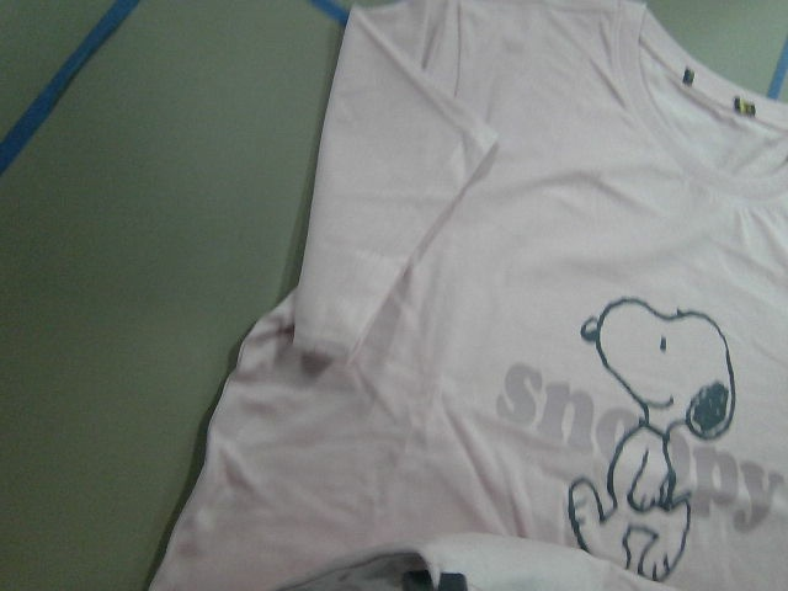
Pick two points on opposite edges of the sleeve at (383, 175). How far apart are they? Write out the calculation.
Physical size ≈ 8.9 cm
Edge pixels: (318, 163), (461, 191)
Size in the image = sqrt((461 - 318)^2 + (191 - 163)^2) = 146 px
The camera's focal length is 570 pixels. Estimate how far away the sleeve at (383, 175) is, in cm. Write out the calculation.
Depth = focal length * physical size / size in the image = 570 * 8.9 / 146 = 34.7 cm
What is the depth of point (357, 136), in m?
0.342
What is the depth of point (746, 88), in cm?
43.4
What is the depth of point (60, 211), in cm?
29.2
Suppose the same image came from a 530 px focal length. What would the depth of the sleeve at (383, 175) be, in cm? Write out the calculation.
Depth = focal length * physical size / size in the image = 530 * 8.9 / 146 = 32.3 cm
